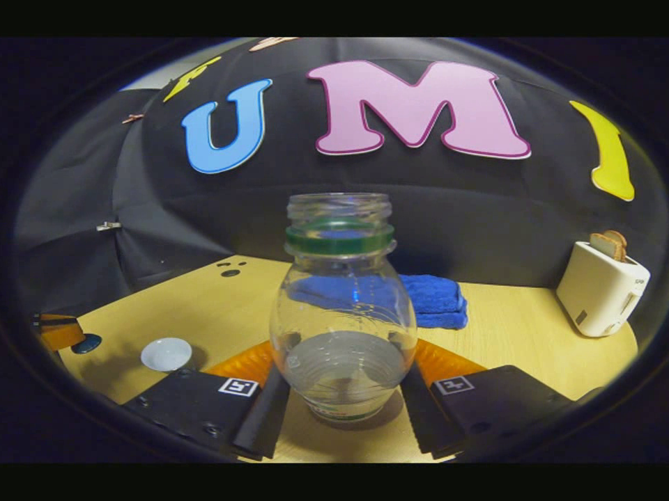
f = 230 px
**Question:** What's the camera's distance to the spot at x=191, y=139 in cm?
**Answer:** around 43.5cm

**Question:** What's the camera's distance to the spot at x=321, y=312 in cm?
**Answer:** around 7.8cm

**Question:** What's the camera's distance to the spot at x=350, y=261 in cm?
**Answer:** around 7.8cm

